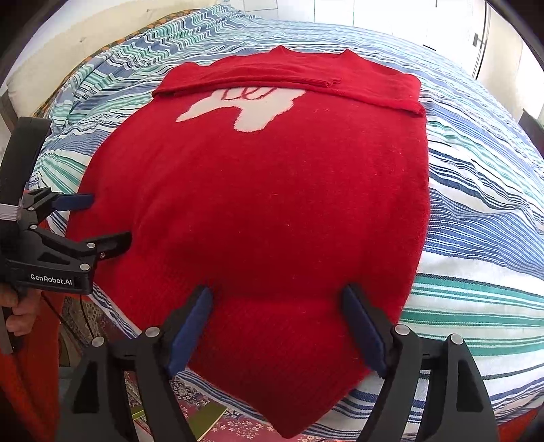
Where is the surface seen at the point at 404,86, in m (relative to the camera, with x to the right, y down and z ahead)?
(0.173, -0.195, 0.185)

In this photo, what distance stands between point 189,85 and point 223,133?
0.511 ft

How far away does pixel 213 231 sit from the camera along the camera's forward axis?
0.354 ft

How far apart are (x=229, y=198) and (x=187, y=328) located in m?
0.073

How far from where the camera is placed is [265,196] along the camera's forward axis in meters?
0.114

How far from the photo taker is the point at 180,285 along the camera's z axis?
0.333 ft

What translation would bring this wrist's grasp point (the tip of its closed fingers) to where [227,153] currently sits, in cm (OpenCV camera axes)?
(-3.3, -9.1, 0.5)

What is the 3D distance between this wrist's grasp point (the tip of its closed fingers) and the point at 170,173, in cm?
11.0

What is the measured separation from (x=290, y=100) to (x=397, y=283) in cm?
17.7

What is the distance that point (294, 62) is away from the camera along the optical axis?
260 mm

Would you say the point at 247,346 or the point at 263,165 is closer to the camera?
the point at 247,346

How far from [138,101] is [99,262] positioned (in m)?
0.332

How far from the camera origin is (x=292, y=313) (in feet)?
0.298

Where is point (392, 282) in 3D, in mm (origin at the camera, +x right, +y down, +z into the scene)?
(57, 24, 87)

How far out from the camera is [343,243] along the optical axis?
0.097 meters

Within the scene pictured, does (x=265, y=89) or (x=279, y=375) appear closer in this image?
(x=279, y=375)

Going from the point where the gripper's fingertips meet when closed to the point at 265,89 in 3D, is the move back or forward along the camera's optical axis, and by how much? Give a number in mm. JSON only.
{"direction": "forward", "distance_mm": 61}

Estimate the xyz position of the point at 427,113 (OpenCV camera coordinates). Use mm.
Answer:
(186, -145, 172)

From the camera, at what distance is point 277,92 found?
181 mm

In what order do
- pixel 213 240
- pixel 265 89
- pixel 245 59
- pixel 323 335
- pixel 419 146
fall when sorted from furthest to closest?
pixel 245 59
pixel 265 89
pixel 419 146
pixel 213 240
pixel 323 335

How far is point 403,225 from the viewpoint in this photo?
0.097 metres

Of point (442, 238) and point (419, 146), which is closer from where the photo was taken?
point (442, 238)

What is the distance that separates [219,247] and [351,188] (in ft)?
0.260

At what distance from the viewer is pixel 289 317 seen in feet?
0.296

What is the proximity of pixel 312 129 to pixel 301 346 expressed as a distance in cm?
14.1

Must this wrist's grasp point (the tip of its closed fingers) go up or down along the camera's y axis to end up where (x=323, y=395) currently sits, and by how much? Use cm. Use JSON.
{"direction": "down", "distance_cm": 3.5}

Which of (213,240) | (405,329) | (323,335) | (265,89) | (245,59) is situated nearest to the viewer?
(405,329)
